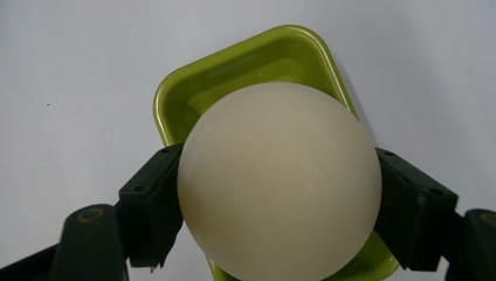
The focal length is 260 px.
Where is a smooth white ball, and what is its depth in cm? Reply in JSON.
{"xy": [280, 184], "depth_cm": 7.0}
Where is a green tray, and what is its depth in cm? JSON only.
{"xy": [284, 55], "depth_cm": 13.7}
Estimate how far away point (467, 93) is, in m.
0.147
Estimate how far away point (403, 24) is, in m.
0.152
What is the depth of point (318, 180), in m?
0.070
